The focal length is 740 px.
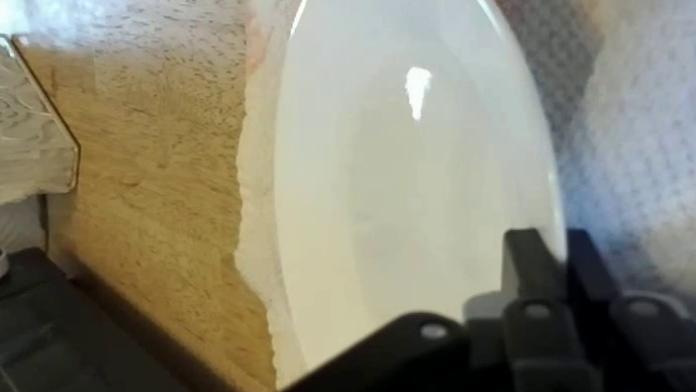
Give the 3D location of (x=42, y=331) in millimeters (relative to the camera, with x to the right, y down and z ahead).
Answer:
(-187, 84, 480)

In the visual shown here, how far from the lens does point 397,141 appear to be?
0.801 feet

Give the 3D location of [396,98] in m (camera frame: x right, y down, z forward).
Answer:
(0.016, -0.032, 0.241)

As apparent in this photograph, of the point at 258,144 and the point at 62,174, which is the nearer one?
the point at 258,144

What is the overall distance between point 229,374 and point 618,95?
0.30 meters

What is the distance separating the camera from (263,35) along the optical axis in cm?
32.7

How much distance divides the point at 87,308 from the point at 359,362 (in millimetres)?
423

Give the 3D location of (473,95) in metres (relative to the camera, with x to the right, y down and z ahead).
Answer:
(0.036, -0.029, 0.212)

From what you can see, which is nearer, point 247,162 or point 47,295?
point 247,162

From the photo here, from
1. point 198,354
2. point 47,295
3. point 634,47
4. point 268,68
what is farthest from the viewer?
point 47,295

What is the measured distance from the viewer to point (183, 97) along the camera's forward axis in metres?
0.41

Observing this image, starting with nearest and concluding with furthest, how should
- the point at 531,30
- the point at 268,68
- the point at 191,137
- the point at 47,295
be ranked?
the point at 531,30
the point at 268,68
the point at 191,137
the point at 47,295

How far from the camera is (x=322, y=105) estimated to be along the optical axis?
0.27 metres

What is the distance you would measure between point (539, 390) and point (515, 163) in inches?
4.23

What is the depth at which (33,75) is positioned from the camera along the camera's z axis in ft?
1.96

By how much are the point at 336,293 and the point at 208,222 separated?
151 mm

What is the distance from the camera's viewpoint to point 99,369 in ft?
1.43

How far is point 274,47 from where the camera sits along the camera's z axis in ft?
1.05

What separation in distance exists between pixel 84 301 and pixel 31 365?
2.47 inches

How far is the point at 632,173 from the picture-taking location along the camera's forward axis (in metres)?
0.18

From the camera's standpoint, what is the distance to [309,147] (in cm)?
27.9

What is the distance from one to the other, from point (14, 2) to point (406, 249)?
0.48 metres

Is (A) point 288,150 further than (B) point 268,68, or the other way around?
(B) point 268,68
